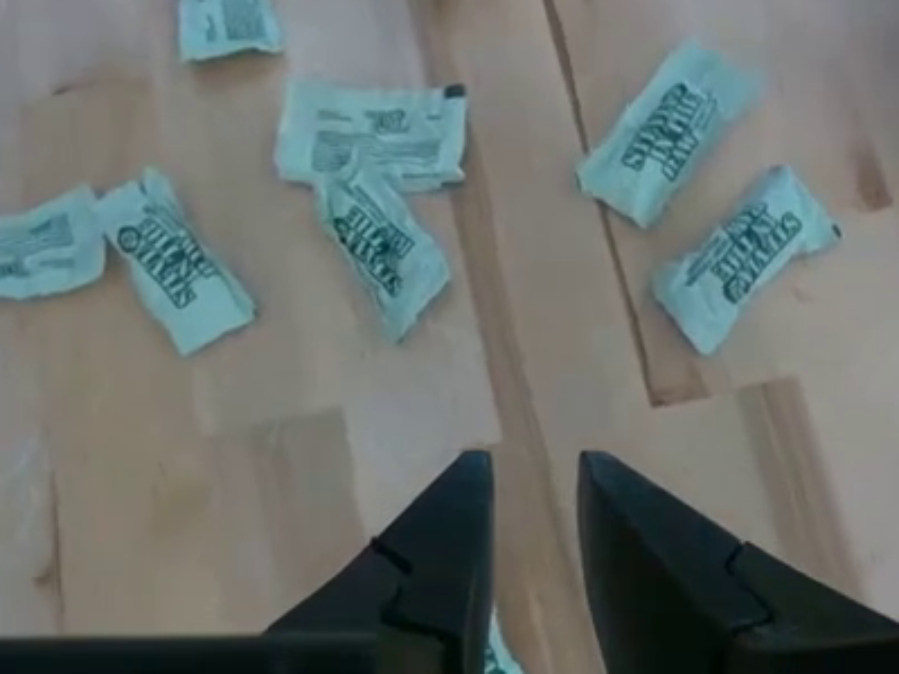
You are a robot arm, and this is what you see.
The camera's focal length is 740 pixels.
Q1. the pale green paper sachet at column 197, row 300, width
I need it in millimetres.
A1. 24 millimetres.

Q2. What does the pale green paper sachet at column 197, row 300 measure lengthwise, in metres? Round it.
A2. 0.06 metres.

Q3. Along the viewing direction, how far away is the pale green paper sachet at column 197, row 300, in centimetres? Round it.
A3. 22 centimetres.

